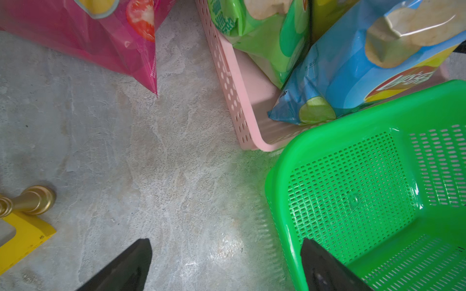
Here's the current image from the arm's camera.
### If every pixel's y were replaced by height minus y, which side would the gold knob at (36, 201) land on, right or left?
left

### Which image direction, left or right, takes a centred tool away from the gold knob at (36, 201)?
right

